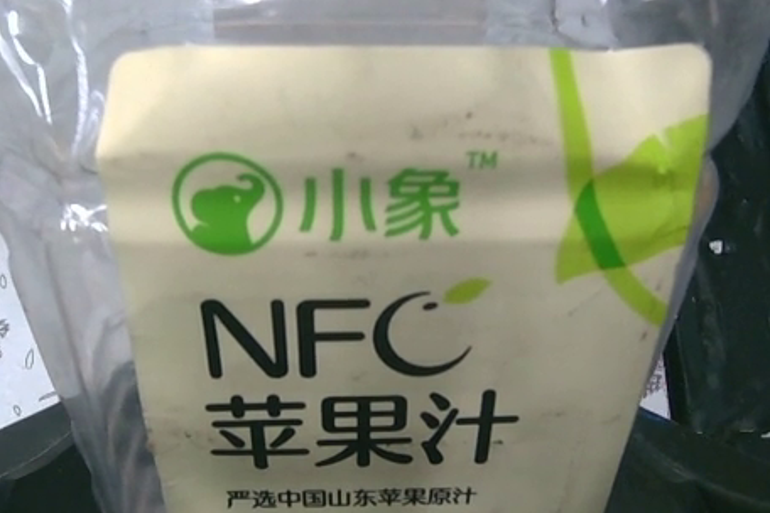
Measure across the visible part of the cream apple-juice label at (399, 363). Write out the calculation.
True size ≈ 4.9 cm
Opposite edges: (138, 365), (649, 363)
Size in the image = √((649 − 138)² + (365 − 363)²) = 511 px
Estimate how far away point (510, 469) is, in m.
0.070
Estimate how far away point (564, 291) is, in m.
0.059
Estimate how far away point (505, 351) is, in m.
0.062
